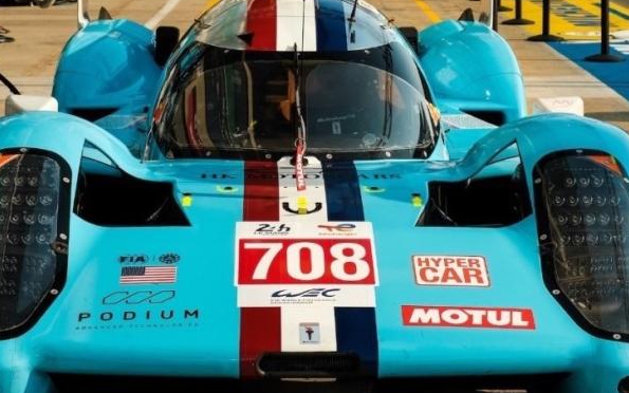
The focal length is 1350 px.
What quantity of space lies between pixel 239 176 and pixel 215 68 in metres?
0.97

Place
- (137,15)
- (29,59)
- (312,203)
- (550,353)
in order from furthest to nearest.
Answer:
(137,15)
(29,59)
(312,203)
(550,353)

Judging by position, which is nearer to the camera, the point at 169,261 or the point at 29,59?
the point at 169,261

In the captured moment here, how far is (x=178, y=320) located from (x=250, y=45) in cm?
221

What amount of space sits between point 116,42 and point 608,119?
4613 mm

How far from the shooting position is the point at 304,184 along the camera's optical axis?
5.03 meters

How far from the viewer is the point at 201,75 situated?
597cm

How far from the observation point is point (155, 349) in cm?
400

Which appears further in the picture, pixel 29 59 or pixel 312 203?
pixel 29 59

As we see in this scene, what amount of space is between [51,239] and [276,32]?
207 cm

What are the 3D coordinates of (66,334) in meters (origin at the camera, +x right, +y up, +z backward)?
(-0.75, -0.42, -4.07)

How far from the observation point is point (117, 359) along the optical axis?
3.99 meters

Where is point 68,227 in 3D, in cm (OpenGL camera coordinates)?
(-82, -10, -446)

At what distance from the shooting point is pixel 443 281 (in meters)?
4.34

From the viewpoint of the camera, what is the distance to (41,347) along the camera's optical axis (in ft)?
13.2

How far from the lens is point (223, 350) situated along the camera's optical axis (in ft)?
13.2

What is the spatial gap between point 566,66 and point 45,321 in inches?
415

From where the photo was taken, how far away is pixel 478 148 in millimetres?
5205

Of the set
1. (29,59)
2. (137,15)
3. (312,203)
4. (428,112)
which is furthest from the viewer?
(137,15)

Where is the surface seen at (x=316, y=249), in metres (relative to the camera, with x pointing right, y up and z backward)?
(0.01, -0.18, -4.49)

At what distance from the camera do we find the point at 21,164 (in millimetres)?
4578

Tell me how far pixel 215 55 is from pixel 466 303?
2.29m

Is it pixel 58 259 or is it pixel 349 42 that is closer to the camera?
pixel 58 259
